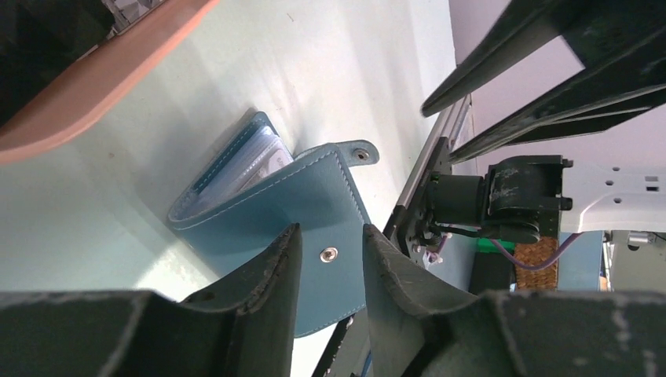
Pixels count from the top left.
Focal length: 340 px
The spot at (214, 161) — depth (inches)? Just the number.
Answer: 6.4
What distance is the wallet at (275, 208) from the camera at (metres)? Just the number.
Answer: 0.141
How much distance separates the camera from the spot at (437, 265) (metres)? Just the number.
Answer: 0.505
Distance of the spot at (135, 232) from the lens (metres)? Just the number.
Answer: 0.133
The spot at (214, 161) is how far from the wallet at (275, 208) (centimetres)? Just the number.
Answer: 4.4
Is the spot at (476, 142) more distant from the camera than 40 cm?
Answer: no
